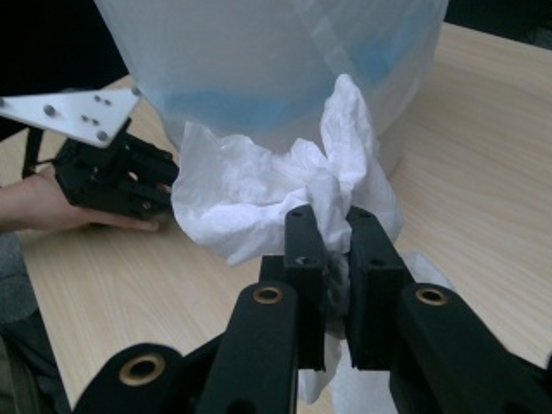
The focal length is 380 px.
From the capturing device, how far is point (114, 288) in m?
0.34

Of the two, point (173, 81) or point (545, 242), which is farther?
point (545, 242)

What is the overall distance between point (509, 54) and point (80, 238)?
0.53m

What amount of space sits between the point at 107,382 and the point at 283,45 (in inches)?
6.64

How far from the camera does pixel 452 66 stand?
0.45 metres

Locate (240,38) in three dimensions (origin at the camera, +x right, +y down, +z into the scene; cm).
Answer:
(-1.7, -8.1, 18.2)

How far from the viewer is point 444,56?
0.47 m

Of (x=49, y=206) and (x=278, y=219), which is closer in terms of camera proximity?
(x=278, y=219)

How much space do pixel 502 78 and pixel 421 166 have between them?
169mm

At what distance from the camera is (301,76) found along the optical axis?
194mm

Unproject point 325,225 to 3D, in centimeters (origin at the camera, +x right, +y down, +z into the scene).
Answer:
(1.2, 0.4, 9.2)

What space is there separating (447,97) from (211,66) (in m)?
0.32

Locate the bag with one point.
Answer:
(269, 185)

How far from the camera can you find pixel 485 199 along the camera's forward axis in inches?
12.45

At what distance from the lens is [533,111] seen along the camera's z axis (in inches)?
14.60

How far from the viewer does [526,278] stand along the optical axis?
0.871ft

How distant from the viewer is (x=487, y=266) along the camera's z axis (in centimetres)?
27.8

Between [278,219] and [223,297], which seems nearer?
[278,219]
